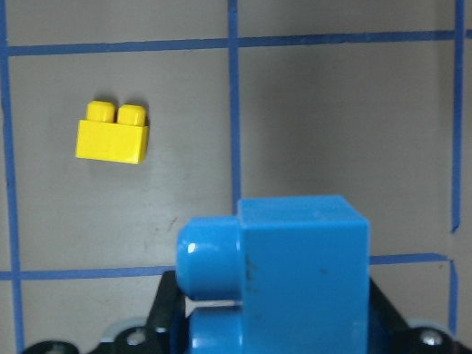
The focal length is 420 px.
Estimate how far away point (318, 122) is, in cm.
45.7
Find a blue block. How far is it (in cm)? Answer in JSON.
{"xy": [289, 258], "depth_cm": 12.3}
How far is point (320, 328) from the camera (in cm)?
12.4
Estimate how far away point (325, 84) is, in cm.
45.5
